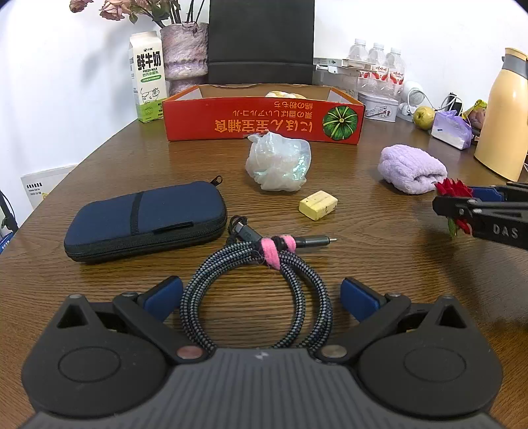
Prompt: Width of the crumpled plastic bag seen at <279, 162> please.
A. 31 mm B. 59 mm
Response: B. 59 mm

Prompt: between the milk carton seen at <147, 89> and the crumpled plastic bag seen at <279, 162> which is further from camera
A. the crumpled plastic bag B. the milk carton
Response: B. the milk carton

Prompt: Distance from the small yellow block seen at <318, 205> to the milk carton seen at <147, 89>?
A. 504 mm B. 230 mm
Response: A. 504 mm

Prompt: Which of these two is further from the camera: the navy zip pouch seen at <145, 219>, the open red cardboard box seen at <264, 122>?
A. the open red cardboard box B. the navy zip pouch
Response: A. the open red cardboard box

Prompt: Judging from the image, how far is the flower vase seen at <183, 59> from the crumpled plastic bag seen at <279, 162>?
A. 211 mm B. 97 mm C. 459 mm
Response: C. 459 mm

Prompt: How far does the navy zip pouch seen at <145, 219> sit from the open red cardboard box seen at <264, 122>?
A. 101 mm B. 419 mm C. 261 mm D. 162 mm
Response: C. 261 mm

